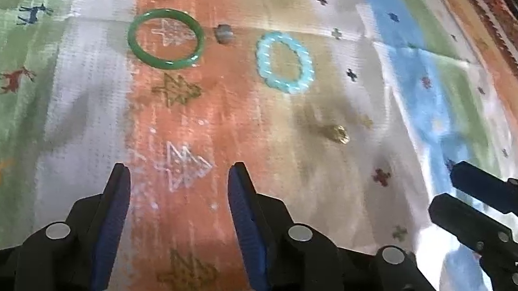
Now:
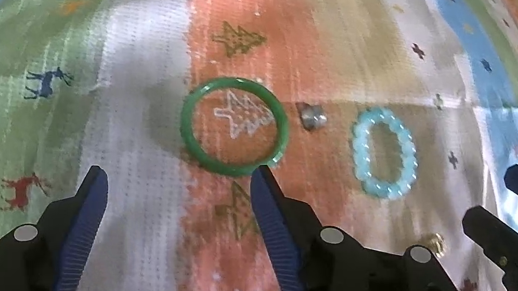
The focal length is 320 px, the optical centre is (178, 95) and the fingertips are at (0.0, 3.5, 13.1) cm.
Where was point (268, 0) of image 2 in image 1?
out of view
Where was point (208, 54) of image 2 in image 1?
out of view
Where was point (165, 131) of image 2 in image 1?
[117, 41]
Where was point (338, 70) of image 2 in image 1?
[247, 8]
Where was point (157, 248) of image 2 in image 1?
[110, 110]
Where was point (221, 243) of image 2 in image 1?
[156, 109]
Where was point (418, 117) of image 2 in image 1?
[316, 42]
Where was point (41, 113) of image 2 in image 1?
[29, 32]
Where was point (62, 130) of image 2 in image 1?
[45, 40]
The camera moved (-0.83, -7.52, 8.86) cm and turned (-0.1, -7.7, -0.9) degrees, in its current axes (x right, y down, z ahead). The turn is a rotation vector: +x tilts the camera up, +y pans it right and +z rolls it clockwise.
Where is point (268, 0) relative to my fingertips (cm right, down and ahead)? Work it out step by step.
Match in image 1: out of view, so can't triangulate
Depth by eye: about 27.8 cm
Right of the camera: about 8.3 cm
Down from the camera: about -8.7 cm
From the fingertips = (right, down, depth) - fingertips = (8.3, -8.7, 27.8) - (0.0, 3.5, 13.1) = (8.3, -12.2, 14.7) cm
Would closing now pinch that exact spot? no
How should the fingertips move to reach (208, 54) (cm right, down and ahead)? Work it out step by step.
Match in image 1: out of view, so can't triangulate
Depth by eye: about 24.4 cm
Right of the camera = (x - centre x) * depth / focal length = (208 - 178) * 24.4 / 320 = 2.3 cm
Down from the camera = (y - centre y) * depth / focal length = (54 - 95) * 24.4 / 320 = -3.1 cm
From the fingertips = (right, down, depth) - fingertips = (2.3, -3.1, 24.4) - (0.0, 3.5, 13.1) = (2.3, -6.6, 11.3) cm
Would closing now pinch that exact spot? no
